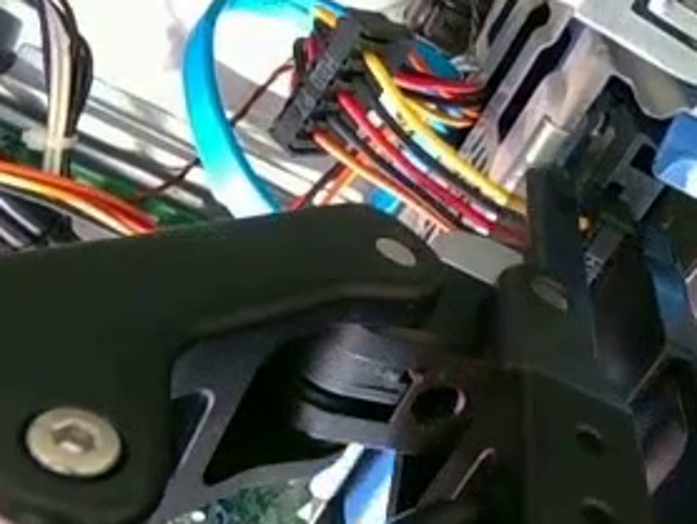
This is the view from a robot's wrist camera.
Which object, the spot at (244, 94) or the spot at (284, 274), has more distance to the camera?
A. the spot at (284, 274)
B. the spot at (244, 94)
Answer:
B
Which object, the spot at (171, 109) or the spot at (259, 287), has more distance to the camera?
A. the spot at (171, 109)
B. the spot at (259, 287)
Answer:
A
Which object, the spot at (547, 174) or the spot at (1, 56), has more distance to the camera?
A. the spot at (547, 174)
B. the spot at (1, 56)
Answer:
B
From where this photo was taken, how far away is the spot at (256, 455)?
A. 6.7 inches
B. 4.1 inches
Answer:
B
